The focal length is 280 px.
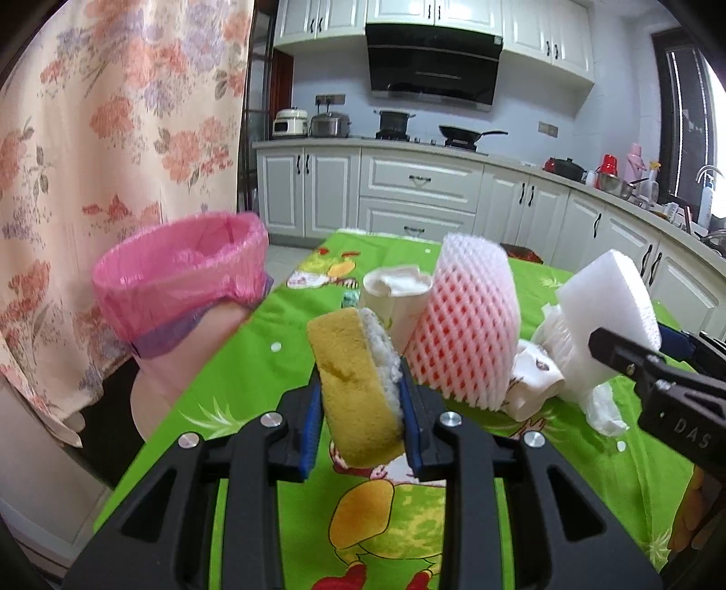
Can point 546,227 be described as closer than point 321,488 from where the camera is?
No

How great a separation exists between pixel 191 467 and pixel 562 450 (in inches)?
9.58

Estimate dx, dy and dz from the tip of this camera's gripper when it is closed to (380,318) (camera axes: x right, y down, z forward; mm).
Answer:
(13, -22, 56)

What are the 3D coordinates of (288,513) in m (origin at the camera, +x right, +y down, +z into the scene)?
(-0.044, 0.131, 0.130)

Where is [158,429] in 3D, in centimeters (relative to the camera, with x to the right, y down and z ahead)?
(-16.5, 10.6, 16.4)

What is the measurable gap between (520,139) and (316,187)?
5.180ft

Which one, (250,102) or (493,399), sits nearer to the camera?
(493,399)

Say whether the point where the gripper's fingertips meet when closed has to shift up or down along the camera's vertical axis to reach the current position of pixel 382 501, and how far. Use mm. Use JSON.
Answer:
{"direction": "down", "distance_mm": 91}

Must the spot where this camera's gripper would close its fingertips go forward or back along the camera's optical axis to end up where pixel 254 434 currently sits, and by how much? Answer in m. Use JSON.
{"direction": "back", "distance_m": 0.061}

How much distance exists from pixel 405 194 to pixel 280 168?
85.7 centimetres

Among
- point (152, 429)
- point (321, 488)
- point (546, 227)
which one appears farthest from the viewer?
point (546, 227)

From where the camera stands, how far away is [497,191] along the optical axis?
4.696 ft

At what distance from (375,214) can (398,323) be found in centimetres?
162.6

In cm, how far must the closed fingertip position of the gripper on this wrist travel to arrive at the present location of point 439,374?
6.4

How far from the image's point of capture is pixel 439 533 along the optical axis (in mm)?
119

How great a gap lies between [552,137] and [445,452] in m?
2.432

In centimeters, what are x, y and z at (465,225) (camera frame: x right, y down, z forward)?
(63.9, -44.8, 159.5)

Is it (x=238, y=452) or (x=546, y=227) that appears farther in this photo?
(x=546, y=227)

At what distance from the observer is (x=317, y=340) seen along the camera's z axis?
111 millimetres

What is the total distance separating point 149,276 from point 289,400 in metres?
0.205

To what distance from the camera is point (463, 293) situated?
175 millimetres

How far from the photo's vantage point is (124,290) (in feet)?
0.622

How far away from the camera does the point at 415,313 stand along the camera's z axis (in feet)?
0.605

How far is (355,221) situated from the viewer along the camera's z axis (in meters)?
1.776

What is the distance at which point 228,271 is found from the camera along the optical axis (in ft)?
0.828

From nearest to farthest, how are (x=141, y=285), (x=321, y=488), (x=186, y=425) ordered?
(x=321, y=488), (x=186, y=425), (x=141, y=285)

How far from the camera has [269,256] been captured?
1891 mm
